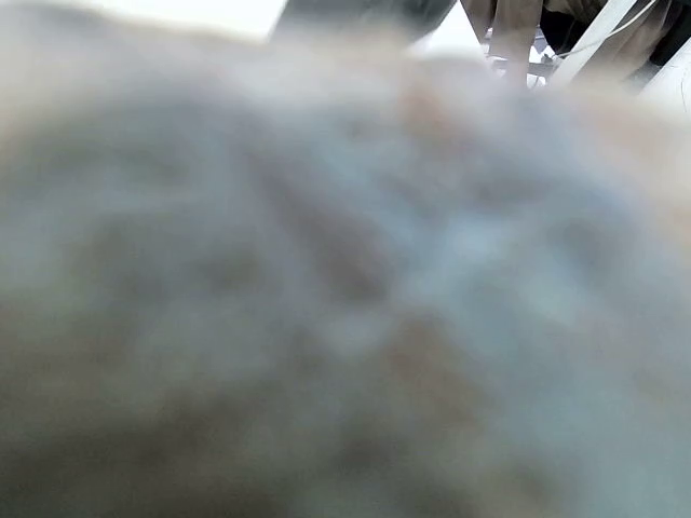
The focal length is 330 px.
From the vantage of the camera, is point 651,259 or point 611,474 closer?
point 611,474

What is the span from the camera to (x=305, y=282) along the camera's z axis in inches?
2.43

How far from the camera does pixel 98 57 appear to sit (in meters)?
0.068

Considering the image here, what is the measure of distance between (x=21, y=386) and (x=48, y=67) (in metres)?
0.070

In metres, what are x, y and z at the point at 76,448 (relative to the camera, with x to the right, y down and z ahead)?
(-0.027, 0.017, 0.033)

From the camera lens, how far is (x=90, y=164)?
0.047 m

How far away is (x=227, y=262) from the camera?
4.5 cm

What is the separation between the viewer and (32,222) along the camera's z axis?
4.2 centimetres

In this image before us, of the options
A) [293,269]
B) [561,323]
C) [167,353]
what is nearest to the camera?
[167,353]

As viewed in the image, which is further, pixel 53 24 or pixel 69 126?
pixel 53 24

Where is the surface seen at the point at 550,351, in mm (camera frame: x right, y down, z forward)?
(44, 15, 71)

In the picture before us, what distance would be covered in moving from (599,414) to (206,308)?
0.057 metres

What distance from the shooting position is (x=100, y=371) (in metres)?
0.036

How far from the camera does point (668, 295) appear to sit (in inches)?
3.04

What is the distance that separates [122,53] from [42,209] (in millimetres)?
52

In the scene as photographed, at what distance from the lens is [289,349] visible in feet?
0.144

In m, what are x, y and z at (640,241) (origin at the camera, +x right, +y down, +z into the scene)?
(0.091, -0.013, 0.101)

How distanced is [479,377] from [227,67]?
0.095m

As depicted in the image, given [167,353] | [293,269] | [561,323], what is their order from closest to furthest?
1. [167,353]
2. [293,269]
3. [561,323]

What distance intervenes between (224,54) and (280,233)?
2.18 inches

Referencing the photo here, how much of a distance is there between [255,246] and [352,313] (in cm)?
2.6

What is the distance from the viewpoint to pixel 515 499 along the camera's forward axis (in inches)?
2.09

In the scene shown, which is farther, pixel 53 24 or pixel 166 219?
pixel 53 24
